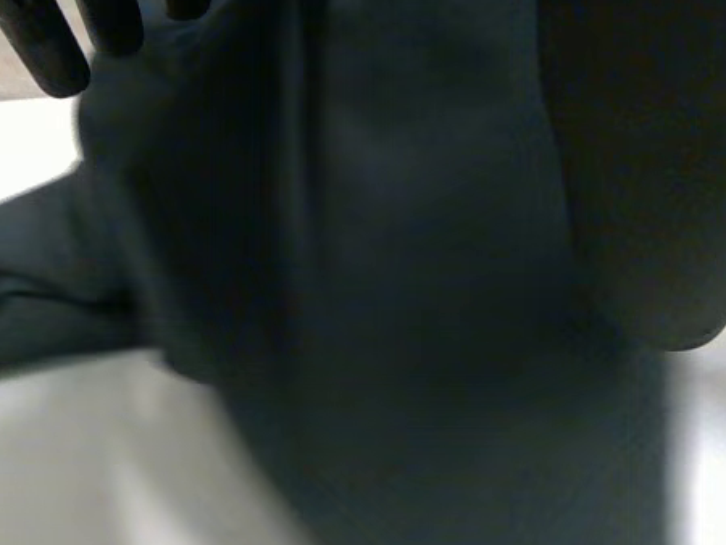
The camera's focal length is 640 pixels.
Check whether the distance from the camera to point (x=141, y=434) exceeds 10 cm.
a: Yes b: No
a: Yes
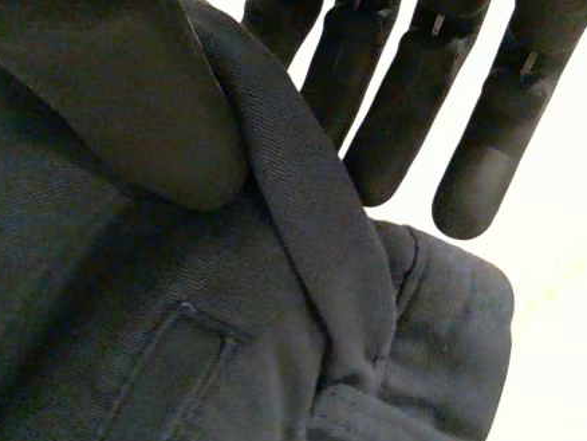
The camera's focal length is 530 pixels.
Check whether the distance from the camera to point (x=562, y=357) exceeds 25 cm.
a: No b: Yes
b: Yes
